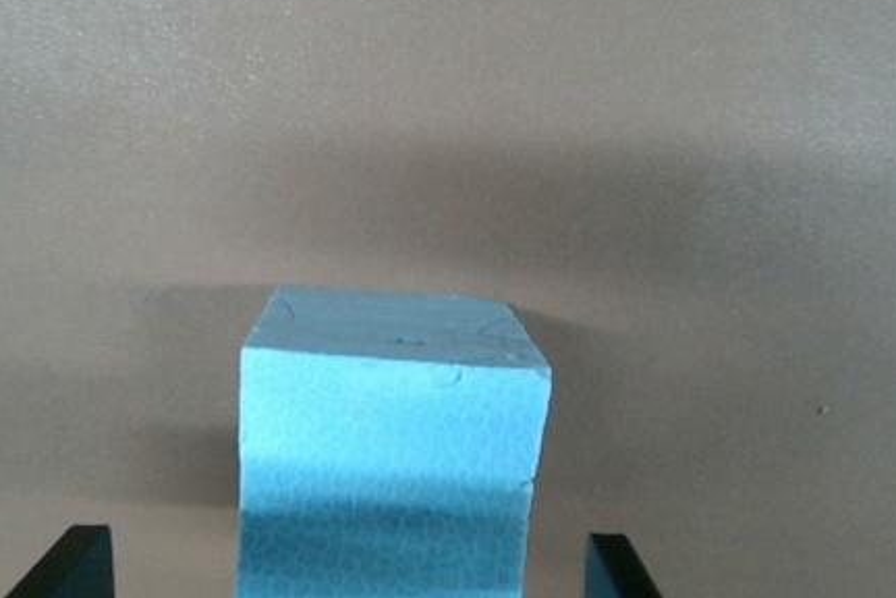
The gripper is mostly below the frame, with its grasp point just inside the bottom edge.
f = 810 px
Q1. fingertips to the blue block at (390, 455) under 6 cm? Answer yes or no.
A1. yes

